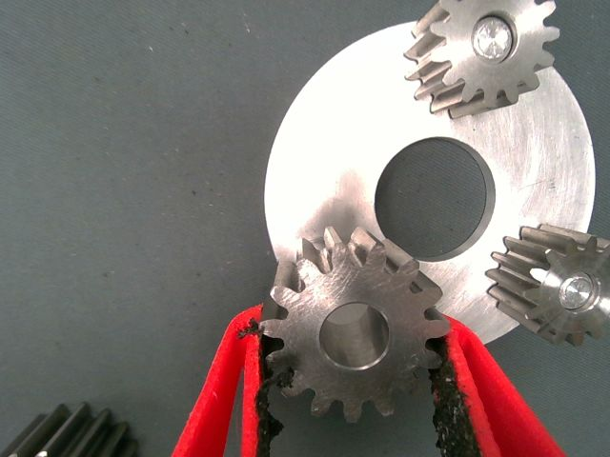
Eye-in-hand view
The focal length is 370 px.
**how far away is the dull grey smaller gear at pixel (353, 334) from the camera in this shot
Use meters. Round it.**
The dull grey smaller gear at pixel (353, 334) sits about 0.09 m away.

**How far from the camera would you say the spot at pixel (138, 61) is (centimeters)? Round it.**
Around 14 cm.

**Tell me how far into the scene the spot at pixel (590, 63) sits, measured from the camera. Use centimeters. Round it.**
It's roughly 15 cm from the lens.

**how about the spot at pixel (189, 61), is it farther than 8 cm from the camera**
Yes

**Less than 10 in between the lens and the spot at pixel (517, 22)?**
Yes

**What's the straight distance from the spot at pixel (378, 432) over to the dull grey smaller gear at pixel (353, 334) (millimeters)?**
Best guess: 117 mm.

